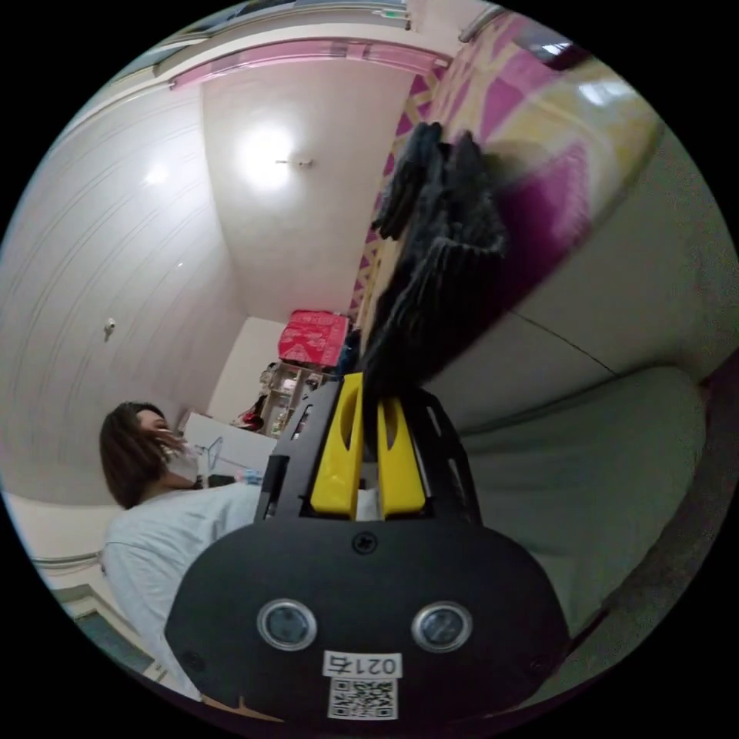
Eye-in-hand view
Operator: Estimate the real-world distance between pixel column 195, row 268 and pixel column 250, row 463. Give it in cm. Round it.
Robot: 258
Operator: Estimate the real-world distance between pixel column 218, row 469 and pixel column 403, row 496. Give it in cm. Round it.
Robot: 332
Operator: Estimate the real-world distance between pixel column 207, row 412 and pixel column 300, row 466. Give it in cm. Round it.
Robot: 415
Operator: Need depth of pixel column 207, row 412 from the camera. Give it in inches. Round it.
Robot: 121
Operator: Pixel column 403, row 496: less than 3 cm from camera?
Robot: No
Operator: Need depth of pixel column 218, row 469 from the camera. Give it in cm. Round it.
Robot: 233
